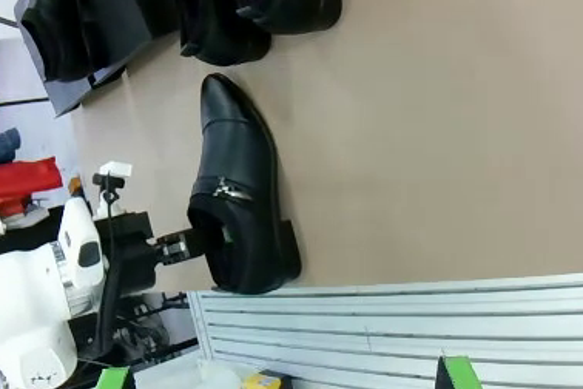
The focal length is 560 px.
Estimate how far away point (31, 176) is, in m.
2.06
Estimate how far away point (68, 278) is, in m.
0.56
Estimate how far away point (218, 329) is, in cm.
113.3
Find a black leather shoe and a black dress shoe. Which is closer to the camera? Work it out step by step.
Black leather shoe: at (47, 11), depth ~ 72.8 cm
Black dress shoe: at (235, 207), depth ~ 62.4 cm
Comparison: 62.4 < 72.8
Closer to the camera: black dress shoe
